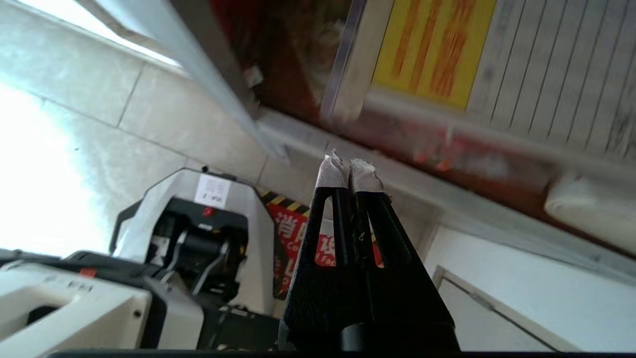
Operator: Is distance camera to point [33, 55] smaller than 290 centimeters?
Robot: yes
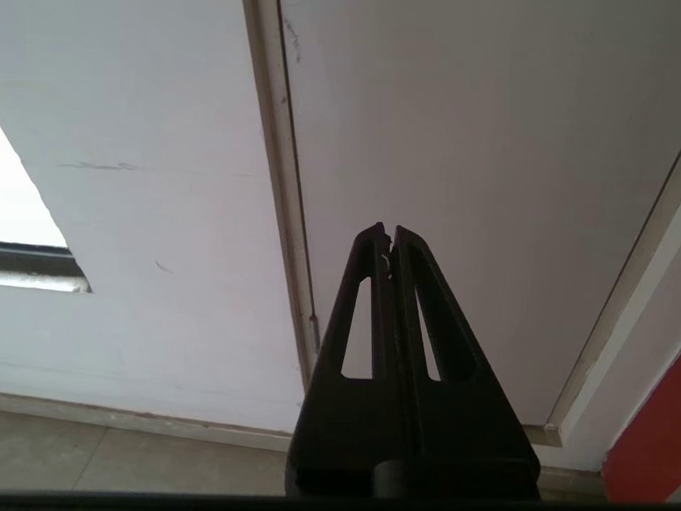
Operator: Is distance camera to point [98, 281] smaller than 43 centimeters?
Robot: no
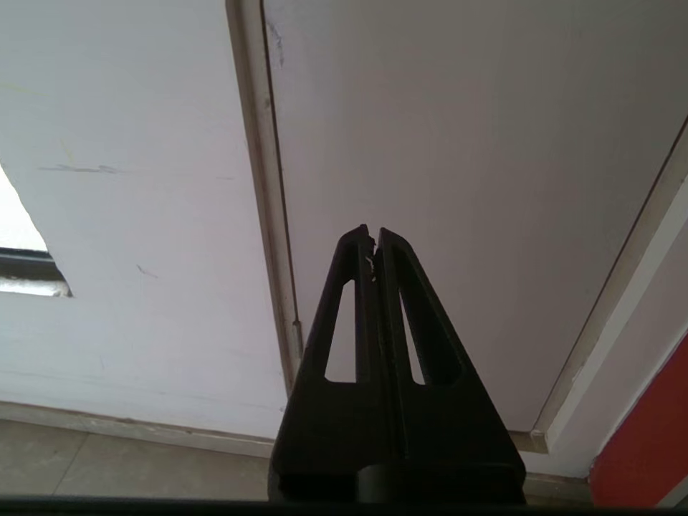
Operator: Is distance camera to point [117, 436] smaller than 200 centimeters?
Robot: yes
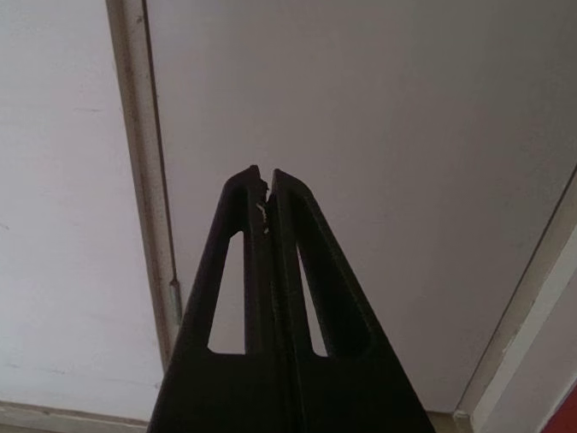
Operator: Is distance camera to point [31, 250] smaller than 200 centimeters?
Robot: yes
